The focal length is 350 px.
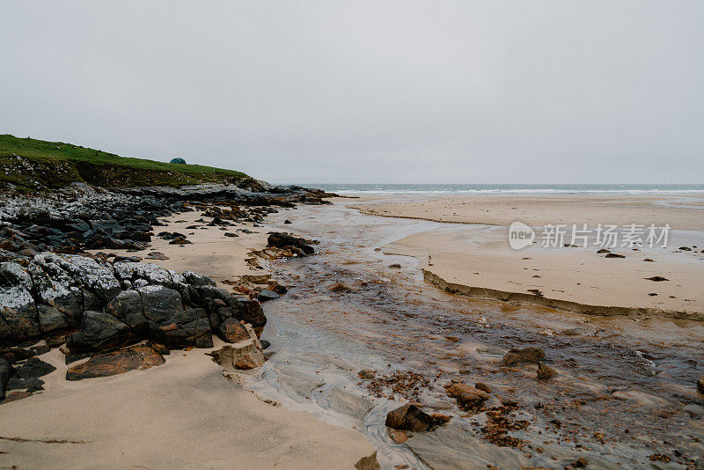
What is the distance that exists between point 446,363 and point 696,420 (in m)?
2.74

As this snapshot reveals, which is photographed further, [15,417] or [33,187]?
[33,187]

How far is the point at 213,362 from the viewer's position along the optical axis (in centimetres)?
489

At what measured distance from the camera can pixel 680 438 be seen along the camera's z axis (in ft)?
11.6

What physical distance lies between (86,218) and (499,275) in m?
16.0

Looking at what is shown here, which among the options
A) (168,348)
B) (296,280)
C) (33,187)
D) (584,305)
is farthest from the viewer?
(33,187)

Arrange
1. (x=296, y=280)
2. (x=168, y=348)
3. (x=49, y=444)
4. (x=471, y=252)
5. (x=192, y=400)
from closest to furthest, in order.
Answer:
(x=49, y=444) → (x=192, y=400) → (x=168, y=348) → (x=296, y=280) → (x=471, y=252)

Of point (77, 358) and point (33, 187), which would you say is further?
point (33, 187)

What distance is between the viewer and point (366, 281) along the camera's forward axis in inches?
387

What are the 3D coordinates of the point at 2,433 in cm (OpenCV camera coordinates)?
(-304, 172, 304)

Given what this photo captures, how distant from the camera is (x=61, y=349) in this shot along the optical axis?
14.9 ft

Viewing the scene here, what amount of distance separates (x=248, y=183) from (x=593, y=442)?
56.1 metres

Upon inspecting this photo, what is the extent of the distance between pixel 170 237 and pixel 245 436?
1247 centimetres

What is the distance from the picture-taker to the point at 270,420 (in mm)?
3670

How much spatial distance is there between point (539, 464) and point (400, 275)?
7.32 m

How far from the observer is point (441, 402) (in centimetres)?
425

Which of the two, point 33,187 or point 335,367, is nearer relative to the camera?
point 335,367

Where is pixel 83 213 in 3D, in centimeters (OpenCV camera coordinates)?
(-1171, -94, 1526)

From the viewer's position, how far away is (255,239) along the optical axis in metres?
15.3

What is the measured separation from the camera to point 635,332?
244 inches

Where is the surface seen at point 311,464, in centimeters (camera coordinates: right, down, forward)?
(-35, 198, 303)

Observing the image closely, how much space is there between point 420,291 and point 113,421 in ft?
22.3

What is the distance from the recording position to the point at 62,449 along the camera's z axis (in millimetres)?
2957
